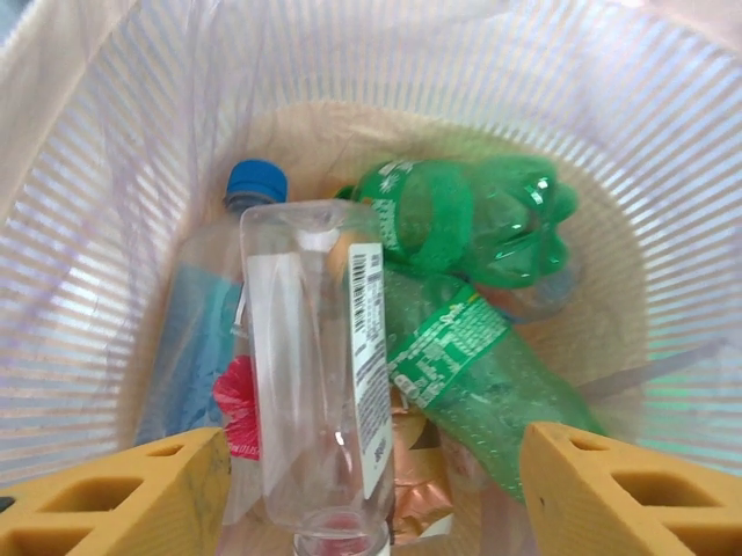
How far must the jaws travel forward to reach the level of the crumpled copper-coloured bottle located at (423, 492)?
about 0.085 m

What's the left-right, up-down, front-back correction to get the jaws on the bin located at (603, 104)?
right: 0.101 m, up: 0.055 m and forward: 0.144 m

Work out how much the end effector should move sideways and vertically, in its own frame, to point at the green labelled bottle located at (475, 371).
right: 0.045 m and down: 0.051 m

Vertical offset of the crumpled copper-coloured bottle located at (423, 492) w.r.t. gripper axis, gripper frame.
down: 0.116 m

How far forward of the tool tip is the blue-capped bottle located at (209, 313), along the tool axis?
about 0.097 m

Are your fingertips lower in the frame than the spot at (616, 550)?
no

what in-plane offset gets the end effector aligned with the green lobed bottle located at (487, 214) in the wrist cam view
right: 0.050 m and up: 0.011 m

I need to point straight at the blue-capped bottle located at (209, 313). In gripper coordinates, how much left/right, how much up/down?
left: 0.069 m and down: 0.024 m

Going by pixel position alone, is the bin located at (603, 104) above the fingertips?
yes

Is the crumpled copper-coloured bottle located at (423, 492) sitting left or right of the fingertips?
right

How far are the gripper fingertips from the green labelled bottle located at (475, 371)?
about 0.117 m

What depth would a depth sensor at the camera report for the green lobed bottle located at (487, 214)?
about 0.199 m

